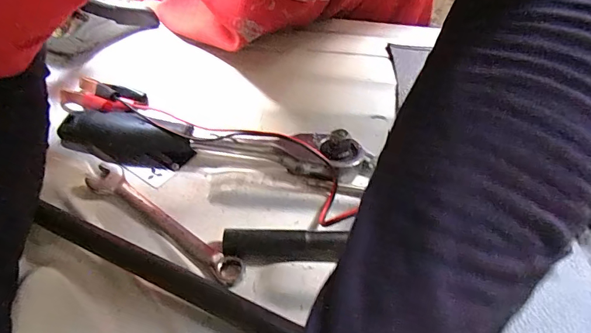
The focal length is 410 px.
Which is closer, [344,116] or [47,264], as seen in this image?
[47,264]

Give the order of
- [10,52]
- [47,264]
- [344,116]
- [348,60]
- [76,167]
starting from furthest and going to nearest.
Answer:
[348,60] → [344,116] → [76,167] → [47,264] → [10,52]

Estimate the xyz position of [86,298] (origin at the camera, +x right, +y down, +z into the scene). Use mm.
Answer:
(-130, 82, 257)

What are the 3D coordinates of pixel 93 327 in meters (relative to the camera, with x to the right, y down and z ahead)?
(-0.119, 0.094, 0.243)

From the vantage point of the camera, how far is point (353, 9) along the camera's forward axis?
484 mm

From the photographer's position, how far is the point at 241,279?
271mm

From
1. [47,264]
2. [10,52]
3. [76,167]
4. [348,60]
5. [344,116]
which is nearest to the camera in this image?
[10,52]

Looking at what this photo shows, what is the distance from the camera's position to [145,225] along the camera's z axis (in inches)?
11.58

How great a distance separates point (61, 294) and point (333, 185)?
195mm

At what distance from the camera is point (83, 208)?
0.302 metres

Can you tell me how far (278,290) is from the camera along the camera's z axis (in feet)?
0.882

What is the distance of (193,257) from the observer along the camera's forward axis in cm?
28.0

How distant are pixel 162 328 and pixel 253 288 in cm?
6.1

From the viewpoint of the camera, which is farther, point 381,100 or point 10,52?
point 381,100

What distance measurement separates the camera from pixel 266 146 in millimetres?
320

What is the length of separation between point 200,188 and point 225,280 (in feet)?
0.279

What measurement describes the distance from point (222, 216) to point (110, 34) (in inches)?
9.23

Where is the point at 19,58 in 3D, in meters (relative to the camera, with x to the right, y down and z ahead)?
(-0.157, -0.062, 0.235)

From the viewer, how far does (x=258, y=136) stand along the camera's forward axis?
12.69 inches

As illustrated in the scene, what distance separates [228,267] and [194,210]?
2.33 inches

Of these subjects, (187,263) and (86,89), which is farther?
(86,89)

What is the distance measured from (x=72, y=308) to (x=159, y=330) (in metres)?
0.060

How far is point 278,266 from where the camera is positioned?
280 mm
